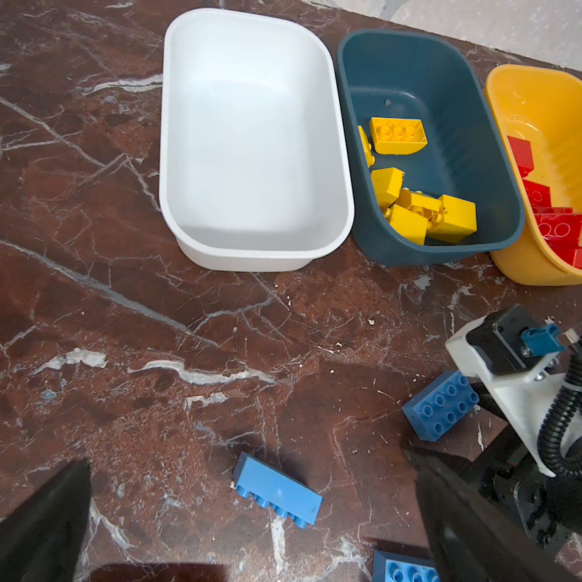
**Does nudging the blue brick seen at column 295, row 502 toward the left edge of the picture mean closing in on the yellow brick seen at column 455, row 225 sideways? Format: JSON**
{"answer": "no"}

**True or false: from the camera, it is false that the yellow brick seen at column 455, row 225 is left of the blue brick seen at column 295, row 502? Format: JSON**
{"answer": "true"}

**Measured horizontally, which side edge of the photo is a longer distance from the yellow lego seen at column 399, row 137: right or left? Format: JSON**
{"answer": "left"}

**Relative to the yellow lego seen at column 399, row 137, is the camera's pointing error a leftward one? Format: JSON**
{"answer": "yes"}

